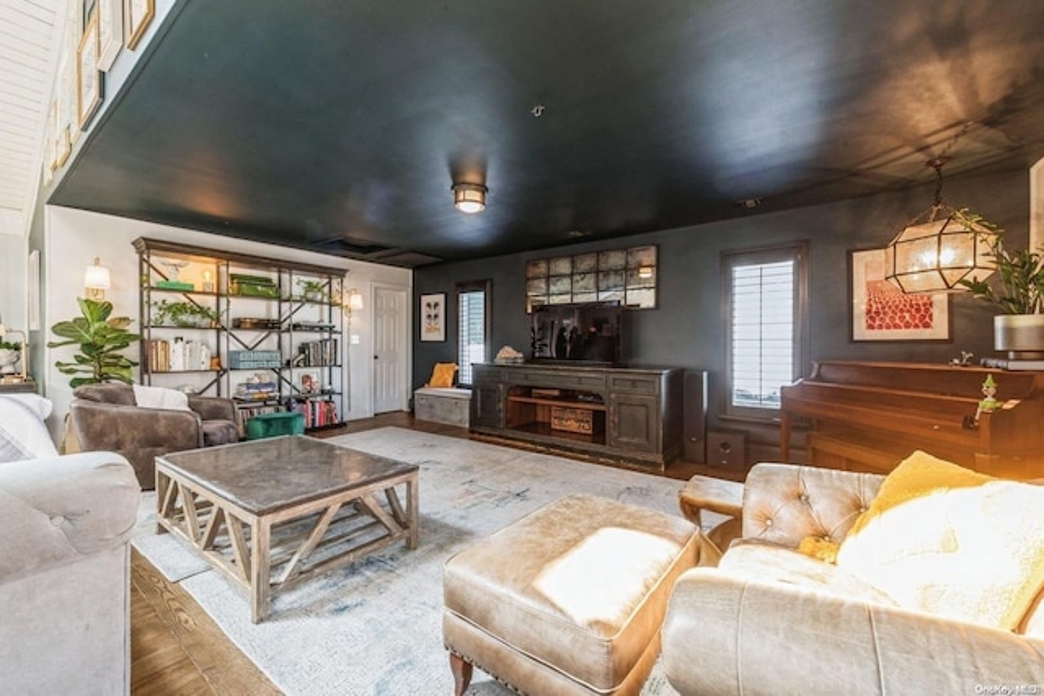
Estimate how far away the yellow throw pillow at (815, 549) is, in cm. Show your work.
Edges: (799, 542), (837, 555)
Real size ≈ 13.4 cm
Apparent size = √((837 - 799)² + (555 - 542)²) = 40 px
Focal length ≈ 440 px
Distance = focal length · real size / apparent size = 440 · 13.4 / 40 = 147.4 cm
